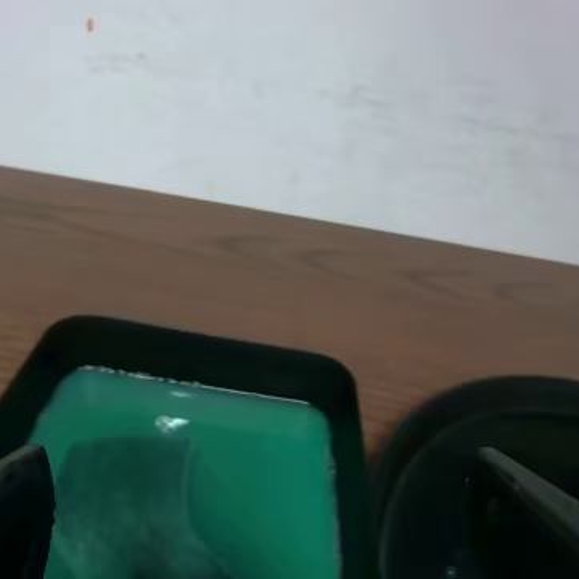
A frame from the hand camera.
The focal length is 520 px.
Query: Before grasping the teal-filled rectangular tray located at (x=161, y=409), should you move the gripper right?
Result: no
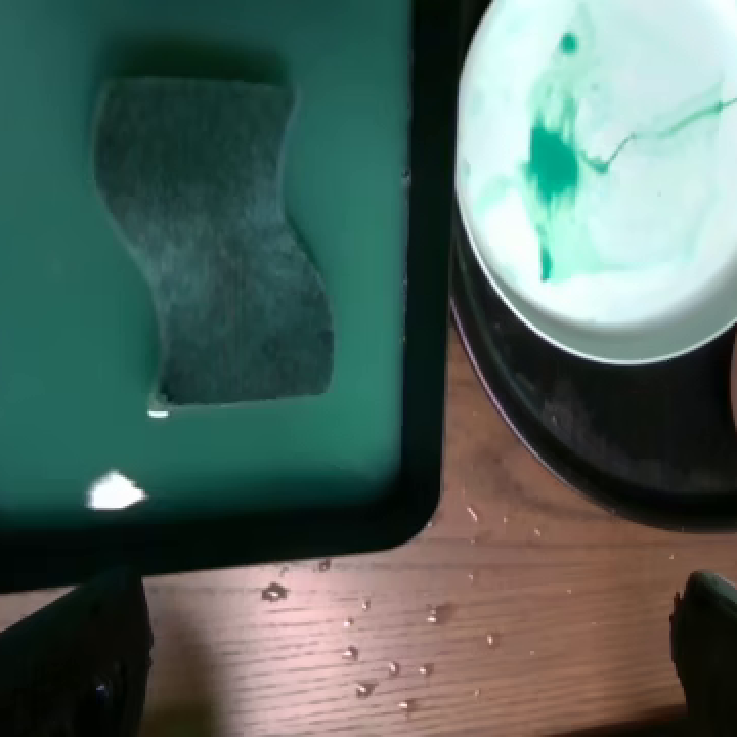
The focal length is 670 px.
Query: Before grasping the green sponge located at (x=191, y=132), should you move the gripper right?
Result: no
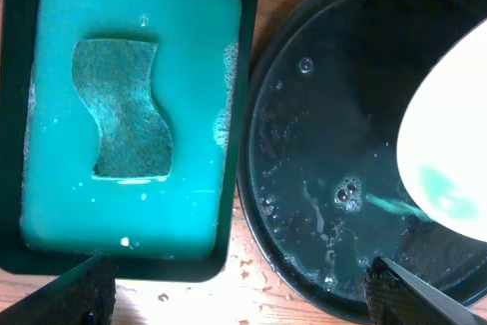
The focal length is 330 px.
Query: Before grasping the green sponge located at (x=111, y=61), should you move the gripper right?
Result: no
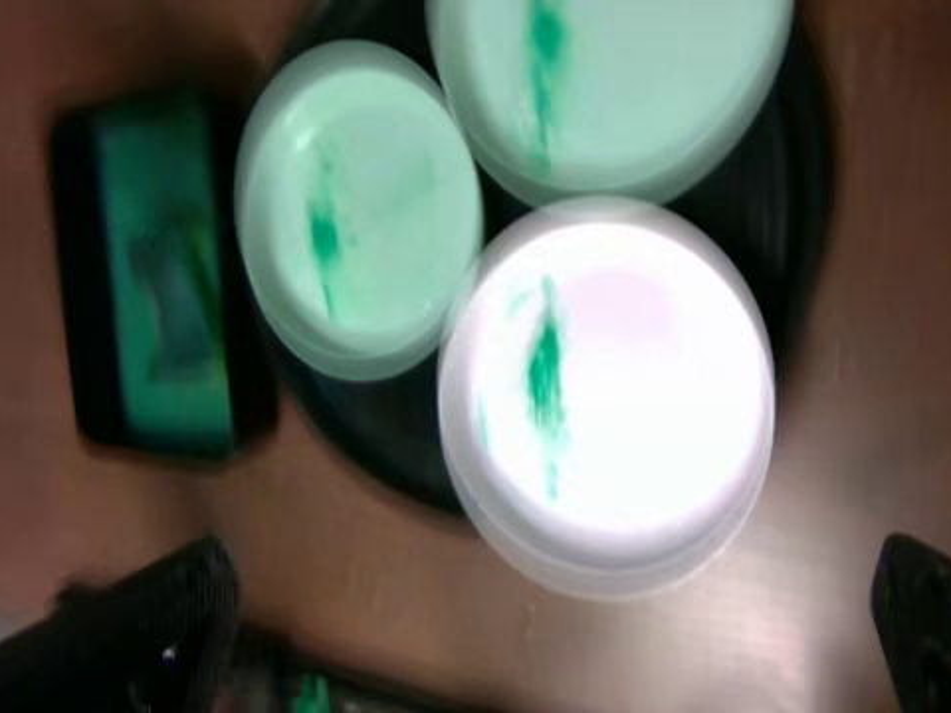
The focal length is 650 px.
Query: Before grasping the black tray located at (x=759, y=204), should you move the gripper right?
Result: yes
